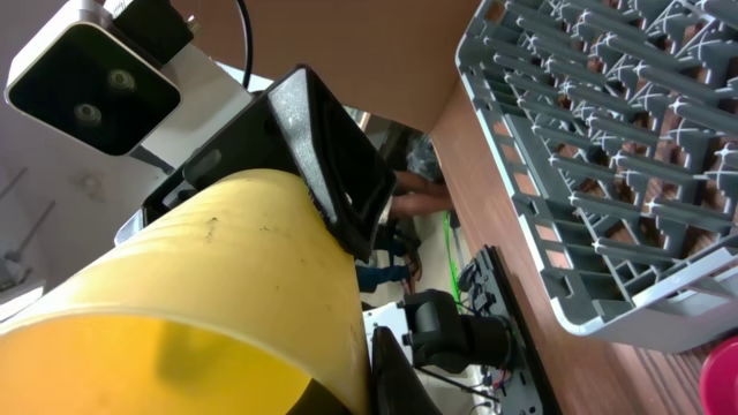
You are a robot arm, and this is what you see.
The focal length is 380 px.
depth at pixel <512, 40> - 0.554 m.
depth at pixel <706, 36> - 0.323 m.
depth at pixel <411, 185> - 1.985 m.
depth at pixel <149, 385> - 0.104 m.
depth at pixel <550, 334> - 0.450 m.
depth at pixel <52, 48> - 0.123 m.
